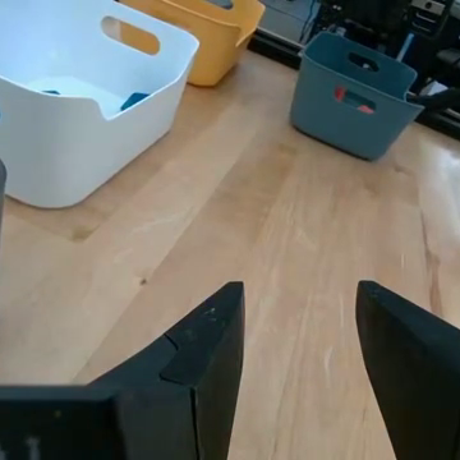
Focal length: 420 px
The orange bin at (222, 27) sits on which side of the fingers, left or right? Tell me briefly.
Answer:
Left, I think.
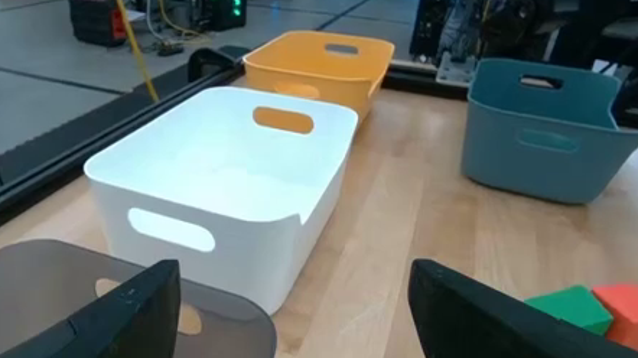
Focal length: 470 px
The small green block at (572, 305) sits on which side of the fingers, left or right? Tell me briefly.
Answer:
Right, I think.
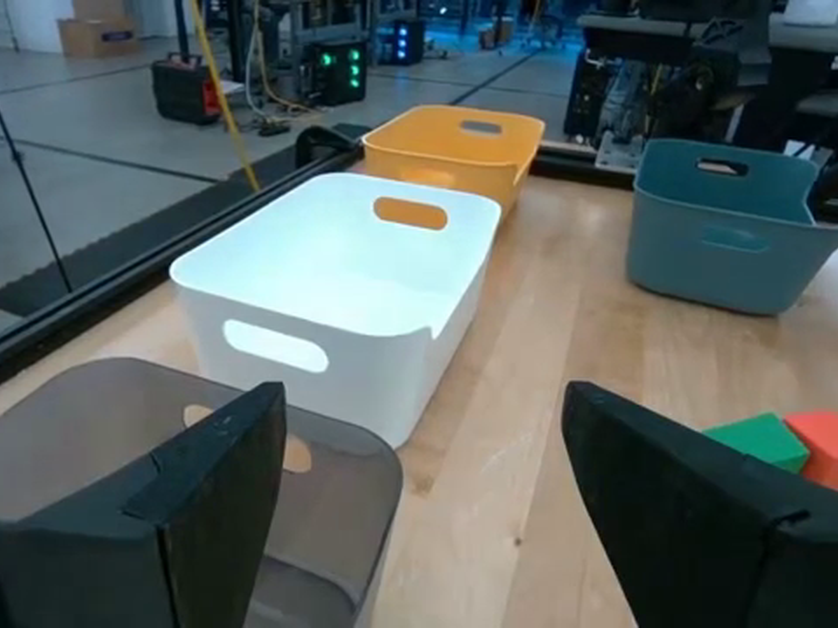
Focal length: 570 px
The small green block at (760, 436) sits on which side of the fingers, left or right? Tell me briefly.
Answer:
Right, I think.
